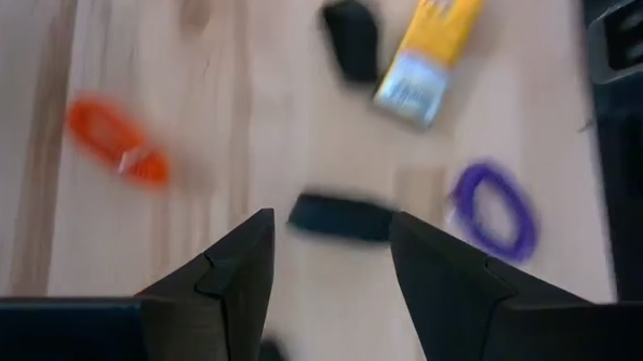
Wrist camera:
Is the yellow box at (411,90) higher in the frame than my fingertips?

yes

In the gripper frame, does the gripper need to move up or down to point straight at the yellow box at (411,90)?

up

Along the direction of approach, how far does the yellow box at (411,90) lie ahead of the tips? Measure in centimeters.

approximately 10.1cm

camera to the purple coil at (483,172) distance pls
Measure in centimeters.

approximately 20.0cm

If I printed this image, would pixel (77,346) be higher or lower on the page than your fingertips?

lower

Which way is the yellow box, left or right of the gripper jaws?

right

